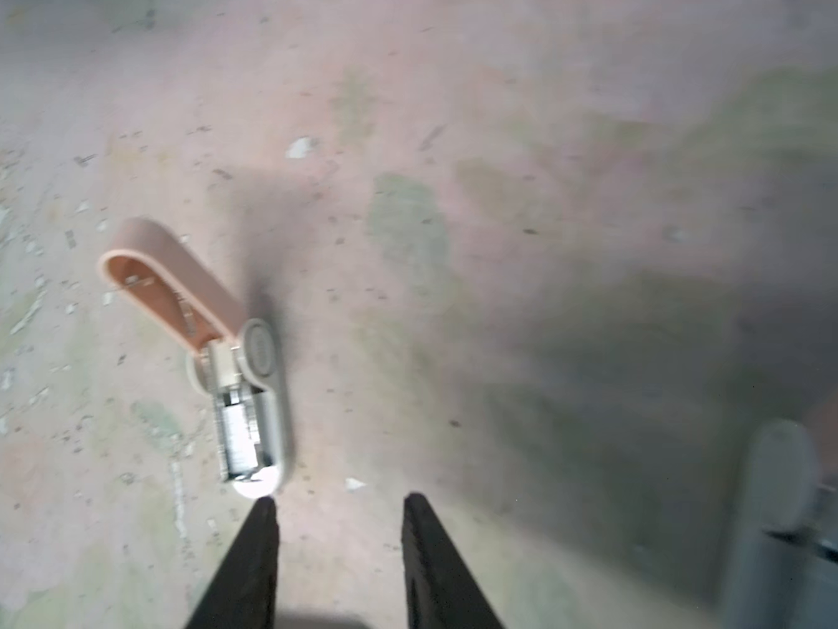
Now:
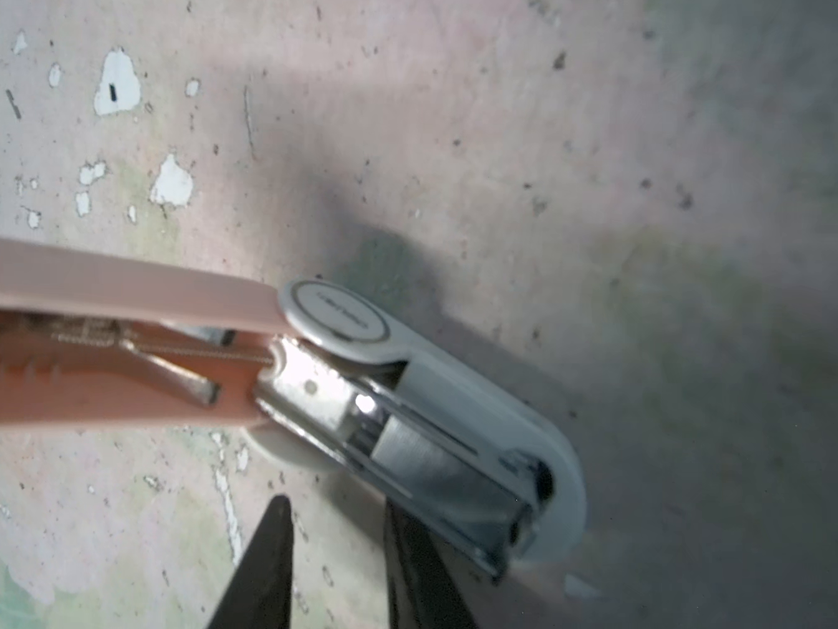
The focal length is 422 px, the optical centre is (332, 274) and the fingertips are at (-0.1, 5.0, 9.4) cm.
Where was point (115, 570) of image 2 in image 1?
[86, 557]
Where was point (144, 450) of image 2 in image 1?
[124, 455]
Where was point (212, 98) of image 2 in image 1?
[194, 245]
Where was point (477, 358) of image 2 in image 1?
[309, 371]
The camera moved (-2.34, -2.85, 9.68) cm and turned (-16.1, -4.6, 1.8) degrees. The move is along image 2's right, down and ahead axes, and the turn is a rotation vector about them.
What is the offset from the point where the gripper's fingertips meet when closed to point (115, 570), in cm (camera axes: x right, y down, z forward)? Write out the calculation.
Match in image 1: (86, 557)
Lens distortion: small
Corrected for the turn = (86, 557) rotated by (16.1, 4.6, -1.8) degrees = (163, 408)
Parallax in y = 408 - 570 = -162 px
Pixels from centre = 408 - 274 = 134 px
Depth = (focal length * move down - pixels from centre * move ahead) / parallax = (422 * (-2.85) - 134 * 9.68) / (-162) = (-1202.7 - 1297.12) / (-162) = -2499.82 / (-162) = 15.4 cm
Right of the camera ≈ -8.0 cm
Down from the camera ≈ 10.1 cm
Offset = (right, down, depth) - fingertips = (-8.0, 10.1, 15.4) - (-0.1, 5.0, 9.4) = (-7.9, 5.1, 6.0) cm
Between the fingers? no
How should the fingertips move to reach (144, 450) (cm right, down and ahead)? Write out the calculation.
Match in image 1: (124, 455)
Lens distortion: small
Corrected for the turn = (124, 455) rotated by (16.1, 4.6, -1.8) degrees = (182, 328)
Parallax in y = 328 - 450 = -122 px
Pixels from centre = 328 - 274 = 54 px
Depth = (focal length * move down - pixels from centre * move ahead) / parallax = (422 * (-2.85) - 54 * 9.68) / (-122) = (-1202.7 - 522.72) / (-122) = -1725.42 / (-122) = 14.1 cm
Right of the camera ≈ -6.3 cm
Down from the camera ≈ 5.5 cm
Offset = (right, down, depth) - fingertips = (-6.3, 5.5, 14.1) - (-0.1, 5.0, 9.4) = (-6.2, 0.5, 4.7) cm
Between the fingers? no
